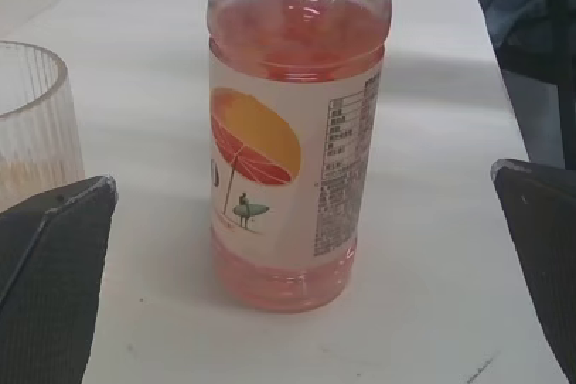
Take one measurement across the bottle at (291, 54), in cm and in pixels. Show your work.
Real size ≈ 5.6 cm
Edge pixels: (211, 54), (382, 54)
Size in pixels = 382 − 211 = 171 px
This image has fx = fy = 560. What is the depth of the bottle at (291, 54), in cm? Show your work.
Distance = focal length × real size ÷ size in pixels = 560 × 5.6 ÷ 171 = 18.3 cm
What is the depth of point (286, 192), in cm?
19.1
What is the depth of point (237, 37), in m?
0.170
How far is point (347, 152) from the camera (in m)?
0.192
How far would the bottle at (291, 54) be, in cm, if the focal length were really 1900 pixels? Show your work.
Distance = focal length × real size ÷ size in pixels = 1900 × 5.6 ÷ 171 = 62.2 cm
